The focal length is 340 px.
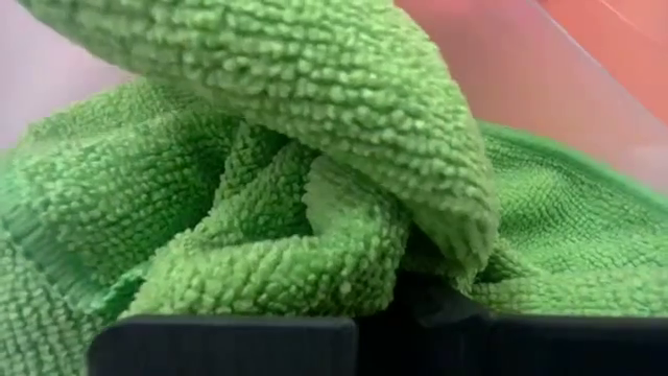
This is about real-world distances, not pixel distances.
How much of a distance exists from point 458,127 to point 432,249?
0.089 ft

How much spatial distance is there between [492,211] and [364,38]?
0.043 metres

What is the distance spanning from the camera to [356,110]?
0.196ft

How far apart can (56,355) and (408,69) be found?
3.83 inches

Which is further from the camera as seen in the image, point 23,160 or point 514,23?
point 514,23

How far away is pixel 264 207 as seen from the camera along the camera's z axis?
0.249 ft

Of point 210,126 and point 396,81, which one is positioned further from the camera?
point 210,126

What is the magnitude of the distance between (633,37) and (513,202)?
0.417 feet

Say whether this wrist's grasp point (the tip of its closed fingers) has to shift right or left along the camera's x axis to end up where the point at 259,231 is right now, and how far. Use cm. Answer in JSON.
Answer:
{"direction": "left", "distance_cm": 2.7}

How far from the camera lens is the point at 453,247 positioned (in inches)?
2.80

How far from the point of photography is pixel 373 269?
6.3 cm

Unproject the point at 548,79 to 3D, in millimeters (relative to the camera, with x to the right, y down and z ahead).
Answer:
(97, -51, 153)

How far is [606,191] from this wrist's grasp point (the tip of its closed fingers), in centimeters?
9.6

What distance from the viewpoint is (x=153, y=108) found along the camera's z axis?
0.310ft

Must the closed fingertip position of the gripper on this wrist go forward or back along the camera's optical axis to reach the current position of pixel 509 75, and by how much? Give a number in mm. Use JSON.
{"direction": "forward", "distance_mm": 35}

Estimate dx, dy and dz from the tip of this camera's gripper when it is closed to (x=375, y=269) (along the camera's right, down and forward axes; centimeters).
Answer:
(-0.3, -0.4, -4.7)

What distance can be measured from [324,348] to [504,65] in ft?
0.493

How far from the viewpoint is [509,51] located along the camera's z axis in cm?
14.7

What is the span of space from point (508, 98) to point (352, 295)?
12.2 cm

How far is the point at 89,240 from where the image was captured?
7.9 centimetres

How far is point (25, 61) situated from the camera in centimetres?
10.3

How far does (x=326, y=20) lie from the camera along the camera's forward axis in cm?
6.0

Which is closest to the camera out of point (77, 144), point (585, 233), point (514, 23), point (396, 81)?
point (396, 81)

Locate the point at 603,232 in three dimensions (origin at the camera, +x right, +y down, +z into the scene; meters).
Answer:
(0.096, 0.015, 0.120)

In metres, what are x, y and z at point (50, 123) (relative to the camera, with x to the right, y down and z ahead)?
(-0.076, -0.018, 0.089)

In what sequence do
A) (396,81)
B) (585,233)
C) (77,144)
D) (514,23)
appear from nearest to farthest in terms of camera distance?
1. (396,81)
2. (77,144)
3. (585,233)
4. (514,23)
